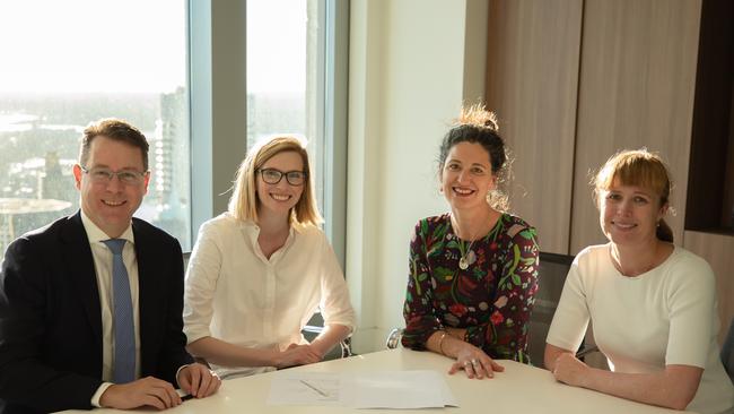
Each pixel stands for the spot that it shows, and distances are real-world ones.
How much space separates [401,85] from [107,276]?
8.68 feet

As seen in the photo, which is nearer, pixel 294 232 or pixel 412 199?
pixel 294 232

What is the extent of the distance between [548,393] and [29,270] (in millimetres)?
1348

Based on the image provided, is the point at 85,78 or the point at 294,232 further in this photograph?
the point at 85,78

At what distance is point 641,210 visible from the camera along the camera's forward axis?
2148 millimetres

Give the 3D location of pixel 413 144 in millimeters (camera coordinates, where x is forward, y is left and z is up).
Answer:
(4371, -269, 359)

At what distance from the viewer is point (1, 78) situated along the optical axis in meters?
3.09

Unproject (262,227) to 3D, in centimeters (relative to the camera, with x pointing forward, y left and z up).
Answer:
(263, 36, -7)

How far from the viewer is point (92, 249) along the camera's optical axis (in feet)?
6.75

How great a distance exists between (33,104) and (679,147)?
2.78 metres

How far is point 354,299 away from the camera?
4.66m

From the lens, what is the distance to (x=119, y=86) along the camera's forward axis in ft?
11.5

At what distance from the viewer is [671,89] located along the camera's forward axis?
336 cm

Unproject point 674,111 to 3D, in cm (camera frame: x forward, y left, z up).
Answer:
(335, -135, 42)

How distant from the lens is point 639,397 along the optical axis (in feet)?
6.27

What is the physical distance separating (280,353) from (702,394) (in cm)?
125

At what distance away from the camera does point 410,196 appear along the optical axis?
14.5ft

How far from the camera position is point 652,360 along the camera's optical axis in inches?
84.4

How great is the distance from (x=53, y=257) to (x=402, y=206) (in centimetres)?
271

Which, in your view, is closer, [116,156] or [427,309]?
[116,156]

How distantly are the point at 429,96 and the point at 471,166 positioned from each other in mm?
1816

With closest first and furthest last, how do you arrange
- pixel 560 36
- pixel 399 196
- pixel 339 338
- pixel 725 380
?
pixel 725 380
pixel 339 338
pixel 560 36
pixel 399 196

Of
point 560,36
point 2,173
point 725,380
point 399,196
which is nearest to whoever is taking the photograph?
point 725,380
